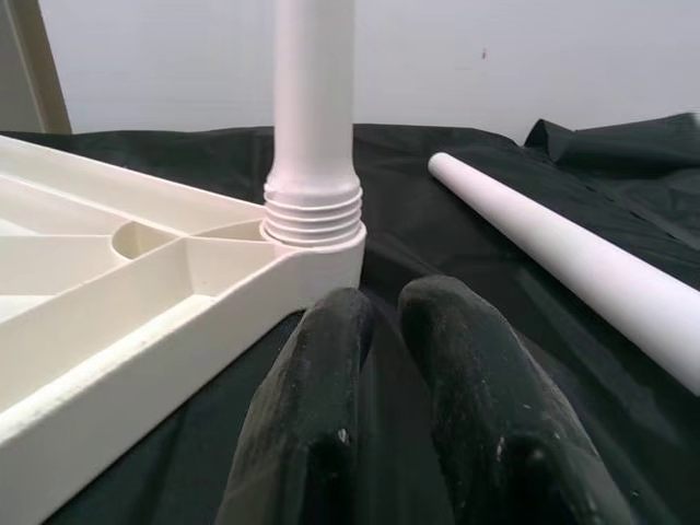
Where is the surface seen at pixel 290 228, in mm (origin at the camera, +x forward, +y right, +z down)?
(199, -27, -13)

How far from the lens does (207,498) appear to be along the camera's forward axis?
129mm

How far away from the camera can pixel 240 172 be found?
1.247 ft

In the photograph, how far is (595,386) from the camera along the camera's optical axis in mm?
178

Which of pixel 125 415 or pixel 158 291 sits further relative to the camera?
pixel 158 291

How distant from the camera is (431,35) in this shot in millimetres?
510

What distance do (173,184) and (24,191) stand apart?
0.094 meters

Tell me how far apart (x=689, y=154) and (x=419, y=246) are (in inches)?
13.18

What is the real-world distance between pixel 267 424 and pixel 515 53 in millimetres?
574

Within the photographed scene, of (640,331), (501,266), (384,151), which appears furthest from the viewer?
(384,151)

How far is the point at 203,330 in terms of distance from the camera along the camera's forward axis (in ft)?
0.514

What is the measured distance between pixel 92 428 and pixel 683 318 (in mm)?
211

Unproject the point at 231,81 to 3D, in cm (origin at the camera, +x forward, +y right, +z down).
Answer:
(49.9, -13.6, -19.9)

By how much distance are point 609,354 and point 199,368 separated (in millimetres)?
174

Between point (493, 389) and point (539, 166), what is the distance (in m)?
0.432

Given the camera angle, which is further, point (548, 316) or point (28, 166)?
point (28, 166)

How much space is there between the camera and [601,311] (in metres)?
0.209

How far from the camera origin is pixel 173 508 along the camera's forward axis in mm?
126

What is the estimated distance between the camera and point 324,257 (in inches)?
7.93

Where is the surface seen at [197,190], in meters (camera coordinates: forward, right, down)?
(0.245, -0.085, -0.036)

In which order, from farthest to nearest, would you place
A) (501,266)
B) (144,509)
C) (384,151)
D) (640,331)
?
(384,151) → (501,266) → (640,331) → (144,509)

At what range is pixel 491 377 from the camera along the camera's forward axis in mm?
62

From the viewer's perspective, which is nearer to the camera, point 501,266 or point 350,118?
point 350,118
